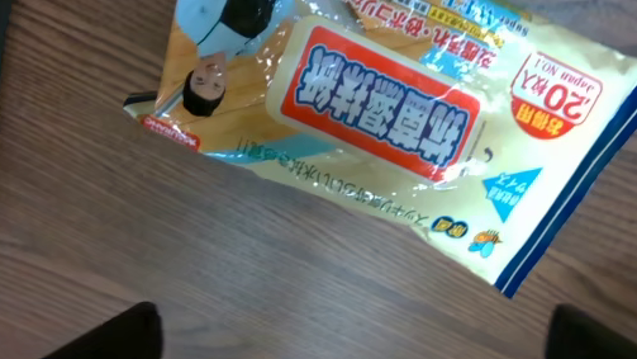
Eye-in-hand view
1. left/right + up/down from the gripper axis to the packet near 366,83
0.4 in right, 1.2 in up
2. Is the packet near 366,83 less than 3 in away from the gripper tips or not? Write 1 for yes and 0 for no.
0
